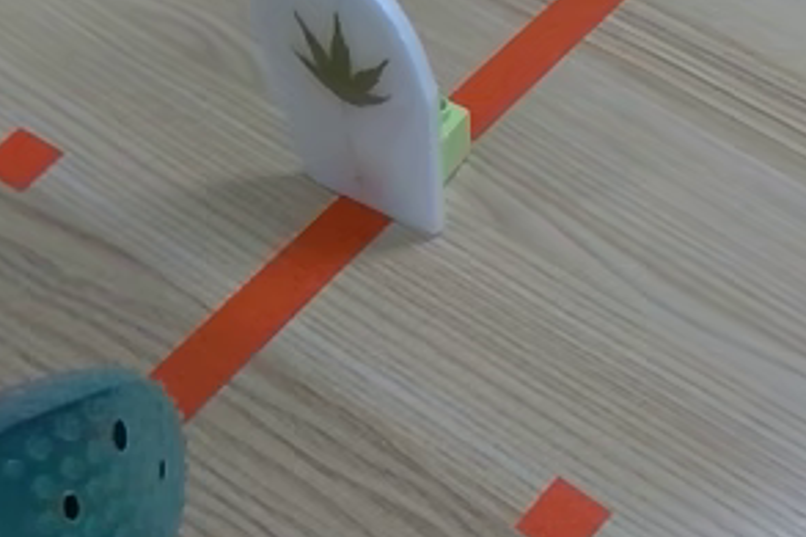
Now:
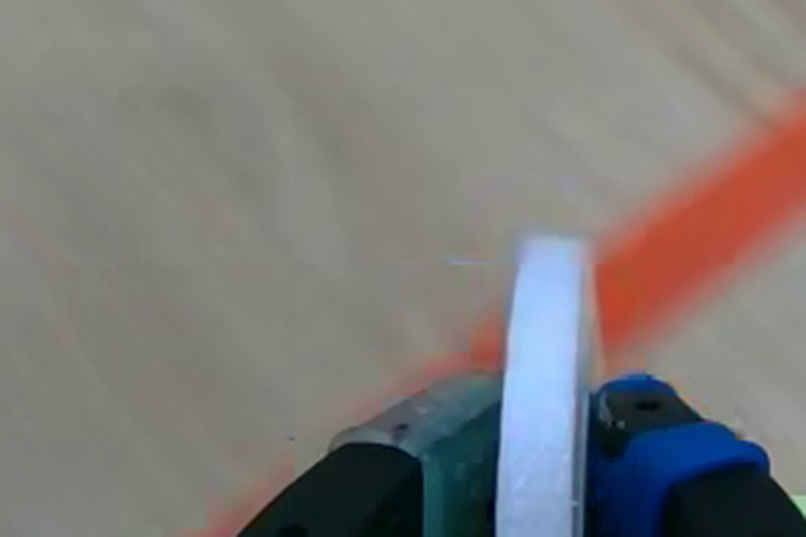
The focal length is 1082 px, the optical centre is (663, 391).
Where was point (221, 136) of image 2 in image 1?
[234, 65]
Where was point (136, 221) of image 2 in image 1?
[197, 111]
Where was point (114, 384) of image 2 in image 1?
[213, 186]
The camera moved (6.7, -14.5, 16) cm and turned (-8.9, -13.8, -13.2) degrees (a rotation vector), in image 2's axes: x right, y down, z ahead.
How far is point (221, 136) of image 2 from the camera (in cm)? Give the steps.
Same point in image 1: (234, 65)
Lens distortion: small
Without the rotation = (234, 65) rotated by (8.9, 13.8, 13.2) degrees = (598, -166)
Parallax in x = 598 - 221 = 377 px
Pixels from centre = 598 - 663 = -65 px
Depth = (focal length × move right - pixels from centre × move ahead) / parallax = (1082 × 6.7 - (-65) × 16) / 377 = (7249.4 - (-1040)) / 377 = 8289.4 / 377 = 22.0 cm
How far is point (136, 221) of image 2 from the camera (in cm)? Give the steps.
Same point in image 1: (197, 111)
Lens distortion: small
Without the rotation = (197, 111) rotated by (8.9, 13.8, 13.2) degrees = (555, -123)
Parallax in x = 555 - 136 = 419 px
Pixels from centre = 555 - 663 = -108 px
Depth = (focal length × move right - pixels from centre × move ahead) / parallax = (1082 × 6.7 - (-108) × 16) / 419 = (7249.4 - (-1728)) / 419 = 8977.4 / 419 = 21.4 cm
